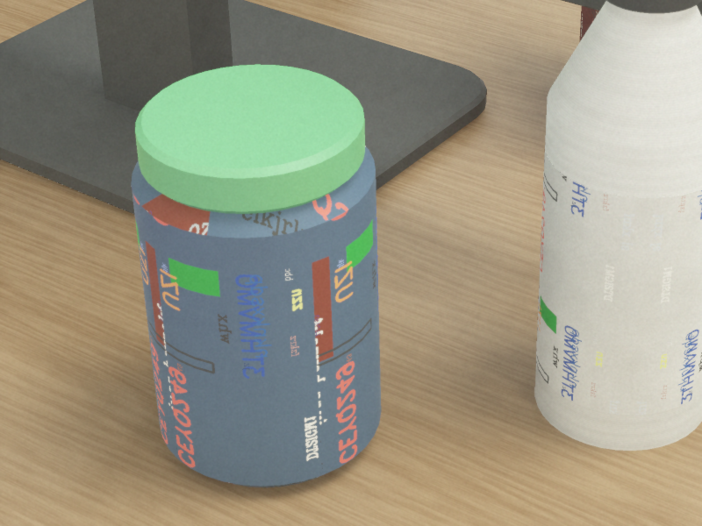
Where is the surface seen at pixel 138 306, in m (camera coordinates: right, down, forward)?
(-0.079, 0.016, 0.620)

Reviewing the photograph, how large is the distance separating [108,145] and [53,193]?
32 mm

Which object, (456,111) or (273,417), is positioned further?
(456,111)

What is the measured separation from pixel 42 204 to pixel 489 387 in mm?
216

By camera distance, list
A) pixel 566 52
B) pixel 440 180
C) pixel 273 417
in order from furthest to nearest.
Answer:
pixel 566 52
pixel 440 180
pixel 273 417

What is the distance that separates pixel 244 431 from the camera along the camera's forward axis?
0.51m

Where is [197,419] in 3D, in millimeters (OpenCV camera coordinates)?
(-48, 49, 518)

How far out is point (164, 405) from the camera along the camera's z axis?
53.1 centimetres

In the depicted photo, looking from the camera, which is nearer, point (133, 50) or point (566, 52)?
point (133, 50)

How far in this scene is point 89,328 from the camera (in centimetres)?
60.9

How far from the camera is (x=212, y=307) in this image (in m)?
0.49

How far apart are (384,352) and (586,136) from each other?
0.14 m

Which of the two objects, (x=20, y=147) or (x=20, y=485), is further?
(x=20, y=147)

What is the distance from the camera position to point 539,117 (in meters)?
0.73

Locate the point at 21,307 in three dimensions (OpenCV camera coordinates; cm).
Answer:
(-12.3, 1.7, 62.1)

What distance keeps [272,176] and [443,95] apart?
0.904 feet

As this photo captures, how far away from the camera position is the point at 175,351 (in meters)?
0.51

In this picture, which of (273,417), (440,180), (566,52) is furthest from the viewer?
(566,52)

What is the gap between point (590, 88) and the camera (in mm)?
487

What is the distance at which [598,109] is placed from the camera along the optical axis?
1.591ft

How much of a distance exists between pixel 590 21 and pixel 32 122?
24.7cm

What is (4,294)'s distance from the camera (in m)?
0.63
